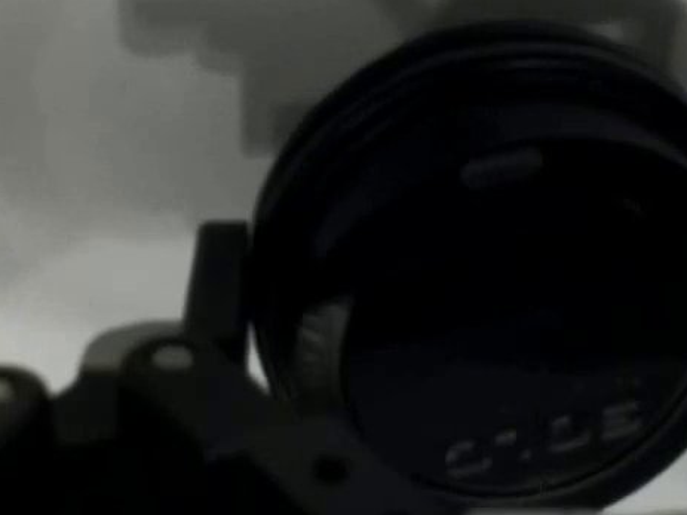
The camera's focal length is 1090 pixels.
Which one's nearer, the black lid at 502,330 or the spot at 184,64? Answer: Looks like the black lid at 502,330.
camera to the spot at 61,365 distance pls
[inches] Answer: I'd say 8.2 inches.
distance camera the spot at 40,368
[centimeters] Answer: Close to 20.7 centimeters.
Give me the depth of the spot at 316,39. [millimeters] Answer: It's roughly 186 millimeters from the lens.
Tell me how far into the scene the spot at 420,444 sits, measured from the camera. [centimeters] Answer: About 16.0 centimeters from the camera.
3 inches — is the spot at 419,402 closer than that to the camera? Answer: No
